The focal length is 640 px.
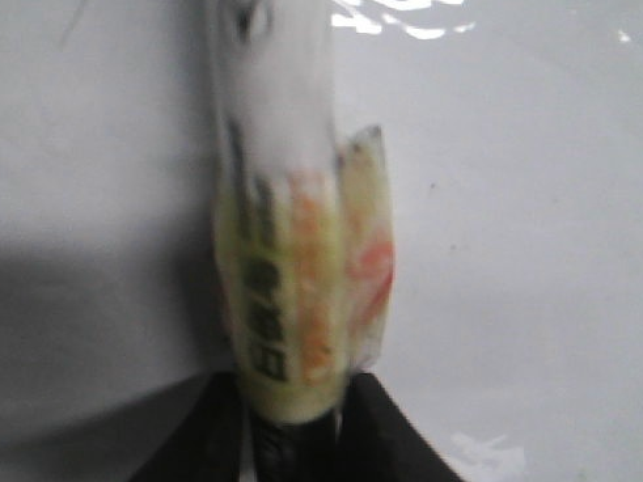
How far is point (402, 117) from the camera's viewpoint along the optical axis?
106mm

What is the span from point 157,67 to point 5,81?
0.022 m

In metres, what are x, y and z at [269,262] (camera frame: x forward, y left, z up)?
(0.081, 0.007, -0.003)

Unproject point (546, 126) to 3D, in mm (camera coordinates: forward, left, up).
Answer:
(112, -38, 19)

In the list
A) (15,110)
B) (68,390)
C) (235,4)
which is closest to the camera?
(235,4)

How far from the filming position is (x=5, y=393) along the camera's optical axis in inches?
4.53

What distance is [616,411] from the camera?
0.144 meters

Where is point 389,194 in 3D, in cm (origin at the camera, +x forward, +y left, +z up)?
(10.9, -1.1, 0.8)

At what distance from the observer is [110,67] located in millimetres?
95

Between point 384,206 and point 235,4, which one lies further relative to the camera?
point 384,206

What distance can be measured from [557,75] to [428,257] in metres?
0.037

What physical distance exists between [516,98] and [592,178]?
22mm

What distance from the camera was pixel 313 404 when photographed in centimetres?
9.2

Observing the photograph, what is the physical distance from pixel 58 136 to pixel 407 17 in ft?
0.186

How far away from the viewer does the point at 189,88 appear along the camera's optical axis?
98 mm

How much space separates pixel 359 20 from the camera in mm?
98

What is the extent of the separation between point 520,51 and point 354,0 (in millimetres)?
29

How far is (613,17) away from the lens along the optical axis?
0.106 m

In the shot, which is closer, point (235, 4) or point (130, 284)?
point (235, 4)

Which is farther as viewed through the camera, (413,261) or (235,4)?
(413,261)

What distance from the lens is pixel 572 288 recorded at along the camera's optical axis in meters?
0.127

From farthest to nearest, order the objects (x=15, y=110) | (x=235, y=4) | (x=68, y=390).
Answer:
(x=68, y=390)
(x=15, y=110)
(x=235, y=4)

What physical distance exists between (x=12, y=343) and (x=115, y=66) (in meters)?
0.052
